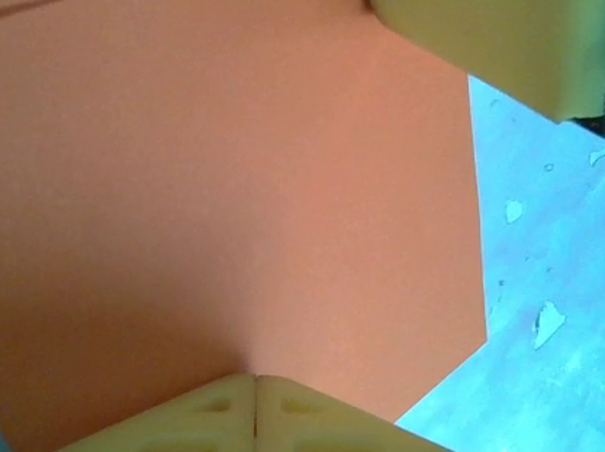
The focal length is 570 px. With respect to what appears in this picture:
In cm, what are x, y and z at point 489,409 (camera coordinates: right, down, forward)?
(4.7, 4.6, 15.1)

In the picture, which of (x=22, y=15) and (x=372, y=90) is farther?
(x=372, y=90)

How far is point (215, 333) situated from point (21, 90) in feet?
0.148

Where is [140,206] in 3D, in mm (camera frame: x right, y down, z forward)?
(-22, -3, 74)

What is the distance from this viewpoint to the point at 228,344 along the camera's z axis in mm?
89

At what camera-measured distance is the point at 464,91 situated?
11.4 cm

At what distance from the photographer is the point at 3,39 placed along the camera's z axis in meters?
0.059

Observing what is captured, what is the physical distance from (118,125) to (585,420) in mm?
186

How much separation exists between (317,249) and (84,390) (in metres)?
0.042

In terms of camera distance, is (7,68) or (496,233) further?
(496,233)

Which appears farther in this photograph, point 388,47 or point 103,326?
point 388,47

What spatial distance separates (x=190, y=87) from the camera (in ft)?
0.246

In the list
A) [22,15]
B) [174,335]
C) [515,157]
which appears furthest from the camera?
[515,157]

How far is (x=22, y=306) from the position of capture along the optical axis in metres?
0.067

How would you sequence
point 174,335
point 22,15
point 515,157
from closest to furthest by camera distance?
point 22,15, point 174,335, point 515,157

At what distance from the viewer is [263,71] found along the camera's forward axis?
0.268 ft

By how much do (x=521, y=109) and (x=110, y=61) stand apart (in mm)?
95

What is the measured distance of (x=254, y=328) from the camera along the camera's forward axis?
92mm

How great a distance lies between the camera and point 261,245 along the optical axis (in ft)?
0.292

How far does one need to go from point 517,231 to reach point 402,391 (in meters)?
0.048

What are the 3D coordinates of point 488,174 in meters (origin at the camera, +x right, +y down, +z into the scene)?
(0.040, -0.011, 0.127)

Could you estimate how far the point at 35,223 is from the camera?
66 millimetres

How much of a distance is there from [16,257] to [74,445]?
2.4 centimetres
